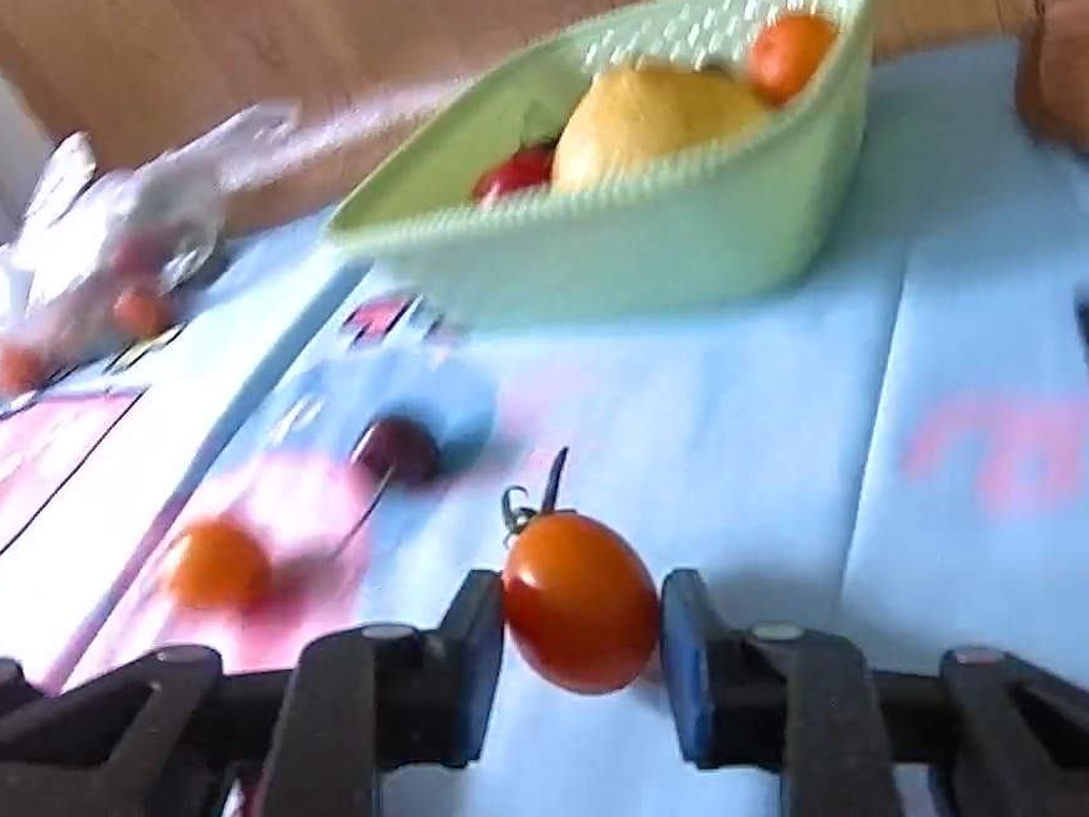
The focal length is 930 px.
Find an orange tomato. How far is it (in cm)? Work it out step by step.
Pixel: (582, 610)
Edges: (514, 540), (643, 668)
Size in pixels = √((643 - 514)² + (668 - 540)²) = 182 px
Physical size ≈ 2.7 cm
Distance = focal length · physical size / size in pixels = 930 · 2.7 / 182 = 13.8 cm
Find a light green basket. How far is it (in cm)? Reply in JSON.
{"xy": [734, 217], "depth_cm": 22.5}
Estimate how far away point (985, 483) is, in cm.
16.7
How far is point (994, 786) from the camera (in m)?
0.065
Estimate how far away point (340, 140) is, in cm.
52.2
